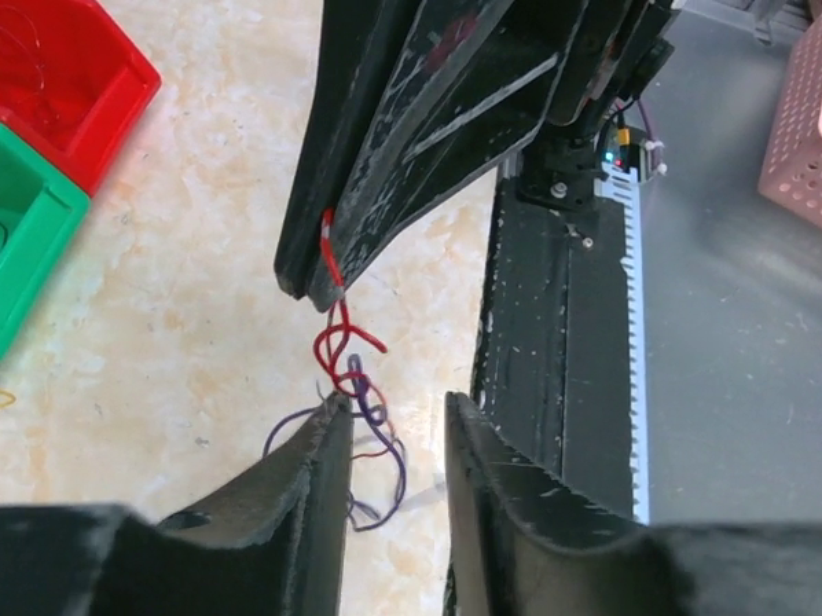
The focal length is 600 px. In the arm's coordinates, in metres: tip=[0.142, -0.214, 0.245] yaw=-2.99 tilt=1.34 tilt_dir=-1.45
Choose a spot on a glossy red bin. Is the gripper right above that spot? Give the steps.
Glossy red bin: at (29, 62)
Going straight down, the gripper lands at: (336, 537)
Error right in the picture ≈ -0.243 m
Error up in the picture ≈ 0.312 m
Picture right, in the arm's axes = (cos(yaw), sin(yaw)) = (cos(-2.99), sin(-2.99)) = (-0.989, -0.151)
Picture up, in the arm's axes = (-sin(yaw), cos(yaw)) = (0.151, -0.989)
Move = error right × picture right + error up × picture up = -0.243 × (-0.989, -0.151) + 0.312 × (0.151, -0.989) = (0.287, -0.272) m
New position = tip + move = (0.142, -0.214) + (0.287, -0.272) = (0.429, -0.486) m
Length of the move = √(0.287² + (-0.272)²) = 0.395 m
Lined up (within 0.02 m)? 0.395 ≥ 0.02, so no
